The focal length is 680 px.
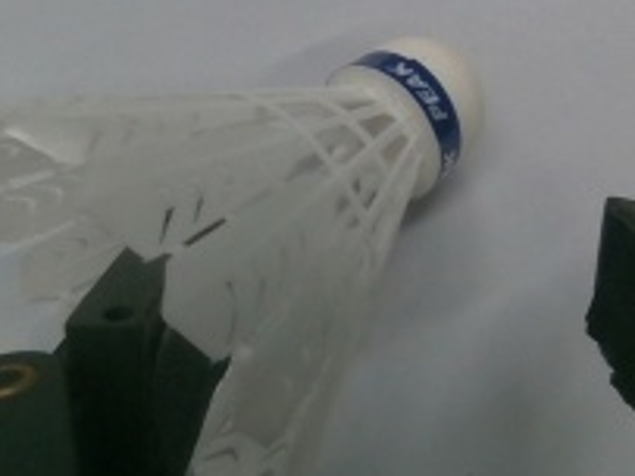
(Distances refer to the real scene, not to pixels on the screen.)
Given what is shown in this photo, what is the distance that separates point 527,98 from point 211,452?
9.3cm

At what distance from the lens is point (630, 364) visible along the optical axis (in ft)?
0.278

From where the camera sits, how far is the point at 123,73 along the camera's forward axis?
13.2 cm

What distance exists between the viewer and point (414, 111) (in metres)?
0.108

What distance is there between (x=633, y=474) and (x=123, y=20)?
0.130 m

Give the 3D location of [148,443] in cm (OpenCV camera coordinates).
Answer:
(-1.7, 2.1, 7.0)

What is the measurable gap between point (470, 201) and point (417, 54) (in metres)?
0.034

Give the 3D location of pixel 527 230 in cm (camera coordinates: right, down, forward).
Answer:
(4.2, -0.2, 13.3)

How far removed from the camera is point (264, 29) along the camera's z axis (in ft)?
0.451

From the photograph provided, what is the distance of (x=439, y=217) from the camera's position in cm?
13.2

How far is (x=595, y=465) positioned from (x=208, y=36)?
0.361ft

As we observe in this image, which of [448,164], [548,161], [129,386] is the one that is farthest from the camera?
[548,161]

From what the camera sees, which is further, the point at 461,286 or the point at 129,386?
the point at 461,286

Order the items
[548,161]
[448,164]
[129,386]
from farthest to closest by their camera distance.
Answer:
[548,161]
[448,164]
[129,386]

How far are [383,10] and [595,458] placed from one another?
98mm

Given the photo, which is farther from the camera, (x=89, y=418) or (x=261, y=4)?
(x=261, y=4)

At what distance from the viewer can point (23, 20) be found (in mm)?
132

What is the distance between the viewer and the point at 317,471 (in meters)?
0.117

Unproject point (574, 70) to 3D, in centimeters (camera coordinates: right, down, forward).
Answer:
(5.6, -3.6, 14.4)

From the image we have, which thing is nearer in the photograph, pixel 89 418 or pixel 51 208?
pixel 89 418

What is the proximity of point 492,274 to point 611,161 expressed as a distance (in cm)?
3.7

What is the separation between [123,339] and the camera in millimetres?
68

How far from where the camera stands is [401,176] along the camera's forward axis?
10.6cm
